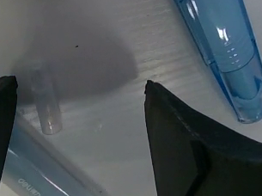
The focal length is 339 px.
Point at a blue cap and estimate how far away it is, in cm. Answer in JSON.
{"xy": [225, 42], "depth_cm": 14.9}
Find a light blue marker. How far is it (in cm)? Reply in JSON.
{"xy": [23, 162], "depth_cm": 15.4}
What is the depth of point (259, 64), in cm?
15.9
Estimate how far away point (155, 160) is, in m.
0.121
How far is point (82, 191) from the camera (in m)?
0.176
